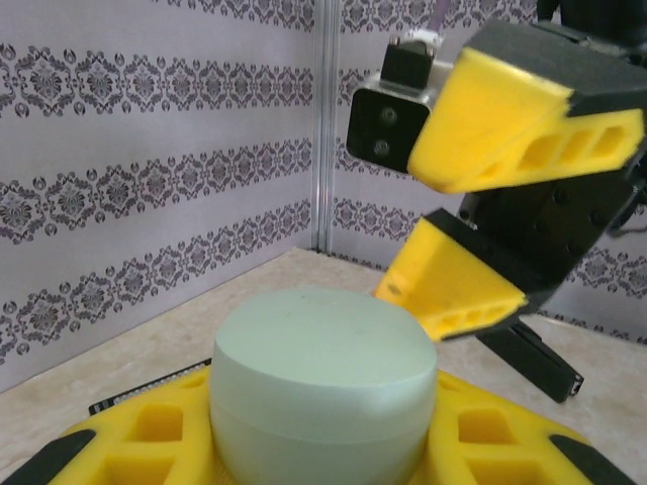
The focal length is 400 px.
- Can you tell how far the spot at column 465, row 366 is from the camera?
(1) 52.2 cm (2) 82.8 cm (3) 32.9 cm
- 1
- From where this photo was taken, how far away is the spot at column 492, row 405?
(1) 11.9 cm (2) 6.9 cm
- 2
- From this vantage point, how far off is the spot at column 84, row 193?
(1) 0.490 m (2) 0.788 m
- 1
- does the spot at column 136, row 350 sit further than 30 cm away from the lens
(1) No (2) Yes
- 2
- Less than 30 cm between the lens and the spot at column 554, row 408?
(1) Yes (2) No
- 2
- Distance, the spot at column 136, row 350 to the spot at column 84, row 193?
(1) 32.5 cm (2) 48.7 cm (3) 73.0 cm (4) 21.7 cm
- 4
